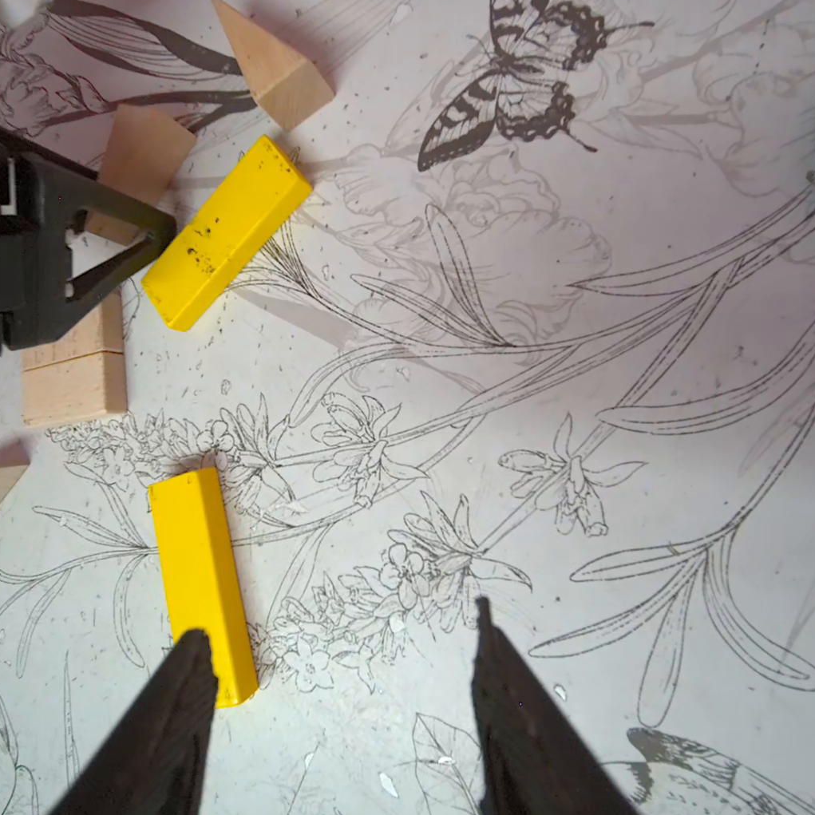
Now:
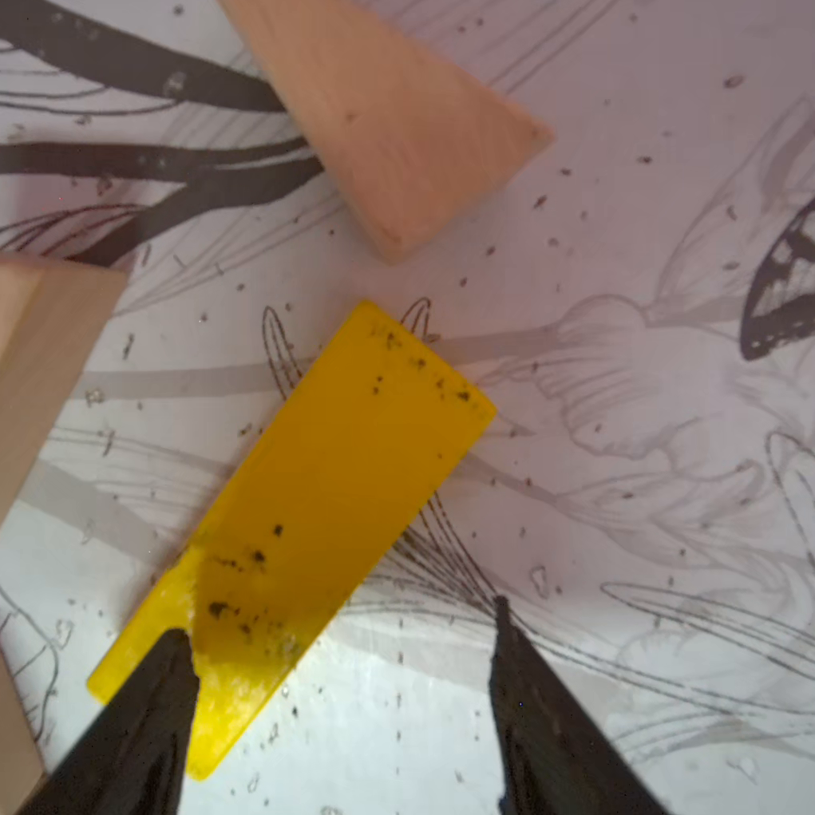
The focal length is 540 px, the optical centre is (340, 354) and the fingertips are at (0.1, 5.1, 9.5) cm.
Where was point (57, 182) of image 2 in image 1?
[180, 105]
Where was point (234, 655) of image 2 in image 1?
[191, 271]
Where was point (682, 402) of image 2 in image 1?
[392, 190]
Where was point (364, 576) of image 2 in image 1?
[253, 256]
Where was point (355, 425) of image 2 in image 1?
[250, 180]
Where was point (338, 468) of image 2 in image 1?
[241, 197]
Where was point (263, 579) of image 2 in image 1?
[208, 239]
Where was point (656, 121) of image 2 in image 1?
[392, 73]
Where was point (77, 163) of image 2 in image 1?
[188, 98]
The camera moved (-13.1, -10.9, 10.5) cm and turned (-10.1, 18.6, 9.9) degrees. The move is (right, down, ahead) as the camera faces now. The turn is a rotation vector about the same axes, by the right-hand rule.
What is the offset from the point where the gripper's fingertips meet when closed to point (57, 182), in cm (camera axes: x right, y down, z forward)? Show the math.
Match in image 1: (180, 105)
Lens distortion: small, but non-square pixels can throw off triangulation
Depth by eye ≈ 11.0 cm
Right of the camera ≈ -5.8 cm
Down from the camera ≈ -3.3 cm
From the fingertips = (right, down, depth) - fingertips = (-5.8, -3.3, 11.0) - (0.1, 5.1, 9.5) = (-5.9, -8.4, 1.5) cm
Between the fingers? no
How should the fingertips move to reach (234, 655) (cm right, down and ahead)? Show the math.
Match in image 1: (191, 271)
Lens distortion: small, but non-square pixels can throw off triangulation
Depth by eye ≈ 10.2 cm
Right of the camera ≈ -2.0 cm
Down from the camera ≈ 5.3 cm
From the fingertips = (right, down, depth) - fingertips = (-2.0, 5.3, 10.2) - (0.1, 5.1, 9.5) = (-2.1, 0.2, 0.7) cm
Between the fingers? maybe
